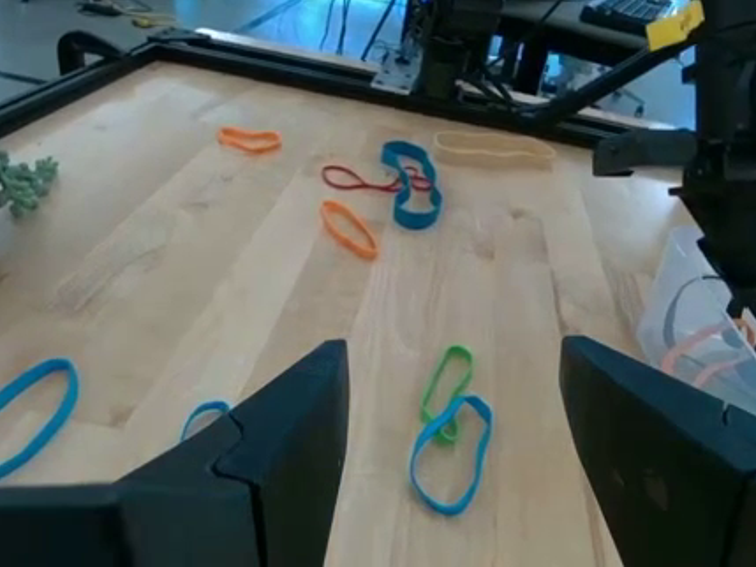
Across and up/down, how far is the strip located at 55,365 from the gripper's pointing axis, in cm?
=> 18.9 cm to the left; 9.8 cm down
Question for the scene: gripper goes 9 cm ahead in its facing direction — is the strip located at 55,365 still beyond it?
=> yes
